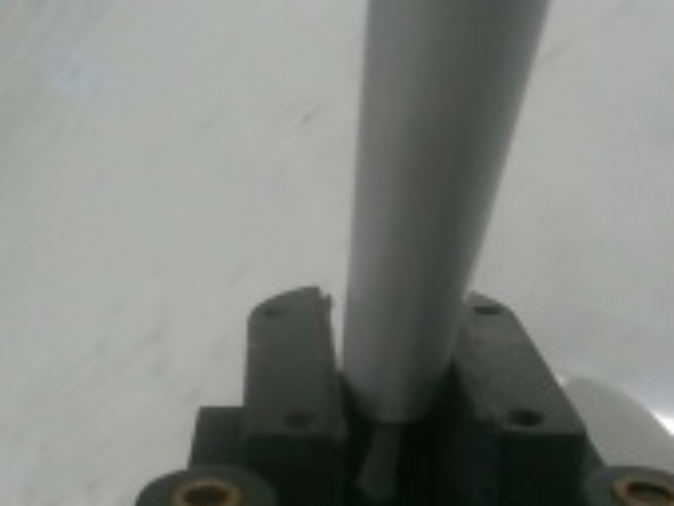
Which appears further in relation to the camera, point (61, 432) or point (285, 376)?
point (61, 432)

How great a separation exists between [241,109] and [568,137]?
0.241 ft

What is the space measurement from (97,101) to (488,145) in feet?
0.55

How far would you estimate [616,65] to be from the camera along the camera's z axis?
0.13 meters

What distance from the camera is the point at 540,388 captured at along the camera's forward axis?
8.1 centimetres

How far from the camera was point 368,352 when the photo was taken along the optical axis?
84mm

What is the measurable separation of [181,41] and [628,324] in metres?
0.13

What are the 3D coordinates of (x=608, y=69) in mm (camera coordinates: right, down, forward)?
(39, -26, 128)

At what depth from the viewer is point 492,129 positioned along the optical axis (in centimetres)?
6.4

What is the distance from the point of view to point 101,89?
0.21 meters

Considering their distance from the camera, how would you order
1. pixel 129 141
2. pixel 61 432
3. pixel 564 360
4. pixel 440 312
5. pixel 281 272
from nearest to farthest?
pixel 440 312, pixel 564 360, pixel 281 272, pixel 61 432, pixel 129 141

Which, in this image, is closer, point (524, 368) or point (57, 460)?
point (524, 368)

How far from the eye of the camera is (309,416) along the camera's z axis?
0.258 ft

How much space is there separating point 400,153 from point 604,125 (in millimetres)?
69

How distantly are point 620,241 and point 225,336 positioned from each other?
0.07 meters

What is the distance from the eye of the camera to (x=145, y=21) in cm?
21.5

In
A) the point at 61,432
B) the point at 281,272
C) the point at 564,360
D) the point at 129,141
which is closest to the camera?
the point at 564,360

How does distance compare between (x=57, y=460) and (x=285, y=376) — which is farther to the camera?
(x=57, y=460)

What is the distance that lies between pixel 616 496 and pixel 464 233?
0.03 meters

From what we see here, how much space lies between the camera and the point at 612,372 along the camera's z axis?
11.0 centimetres

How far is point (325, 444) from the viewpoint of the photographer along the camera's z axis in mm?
75

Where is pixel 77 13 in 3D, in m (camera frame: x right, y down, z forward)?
(-0.071, -0.065, 0.239)

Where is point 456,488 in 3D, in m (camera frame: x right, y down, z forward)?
(0.011, 0.023, 0.082)
